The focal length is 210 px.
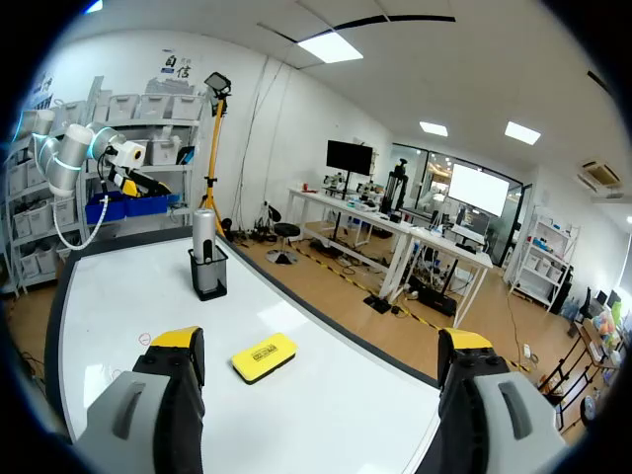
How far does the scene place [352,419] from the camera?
222 millimetres

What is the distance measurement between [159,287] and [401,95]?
3848mm

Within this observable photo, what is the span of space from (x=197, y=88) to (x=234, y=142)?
922mm

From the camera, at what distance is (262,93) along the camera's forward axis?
7.281 feet

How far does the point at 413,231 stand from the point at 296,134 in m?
2.333

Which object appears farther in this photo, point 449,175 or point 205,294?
point 449,175

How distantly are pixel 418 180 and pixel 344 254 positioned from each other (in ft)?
12.656

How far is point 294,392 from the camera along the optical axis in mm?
258

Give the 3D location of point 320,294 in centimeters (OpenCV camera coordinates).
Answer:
(-0.7, 48.3, 185.9)

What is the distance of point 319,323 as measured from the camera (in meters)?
0.424

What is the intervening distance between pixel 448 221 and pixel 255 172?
110.71 inches

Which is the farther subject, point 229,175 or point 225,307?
point 229,175

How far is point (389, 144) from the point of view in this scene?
5237mm

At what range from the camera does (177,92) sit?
1.159m

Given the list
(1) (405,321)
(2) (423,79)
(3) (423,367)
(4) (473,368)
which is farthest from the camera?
(2) (423,79)

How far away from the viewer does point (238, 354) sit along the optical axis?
0.276 metres

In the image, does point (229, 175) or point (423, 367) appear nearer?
point (423, 367)

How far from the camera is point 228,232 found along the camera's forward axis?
2.321 m

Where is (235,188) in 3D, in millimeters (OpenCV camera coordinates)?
(-1131, -708, 2525)

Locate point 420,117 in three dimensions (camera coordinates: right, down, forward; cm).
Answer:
(201.0, -253.4, 333.1)

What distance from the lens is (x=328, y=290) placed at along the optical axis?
1948mm

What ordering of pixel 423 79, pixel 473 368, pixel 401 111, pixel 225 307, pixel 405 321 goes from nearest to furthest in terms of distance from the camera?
pixel 473 368
pixel 225 307
pixel 405 321
pixel 423 79
pixel 401 111

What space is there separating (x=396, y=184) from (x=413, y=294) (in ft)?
8.718
